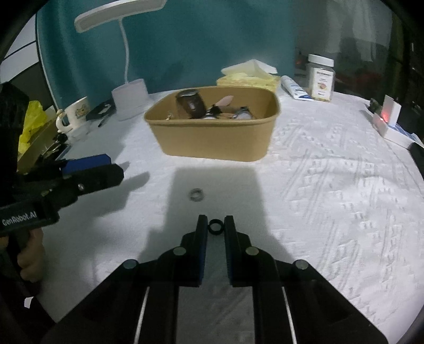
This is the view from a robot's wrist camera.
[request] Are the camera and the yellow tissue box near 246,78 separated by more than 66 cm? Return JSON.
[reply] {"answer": false}
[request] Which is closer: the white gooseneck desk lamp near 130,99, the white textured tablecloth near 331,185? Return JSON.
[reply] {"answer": "white textured tablecloth"}
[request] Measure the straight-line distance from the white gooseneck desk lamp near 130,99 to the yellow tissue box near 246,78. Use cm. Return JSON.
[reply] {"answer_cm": 28.5}
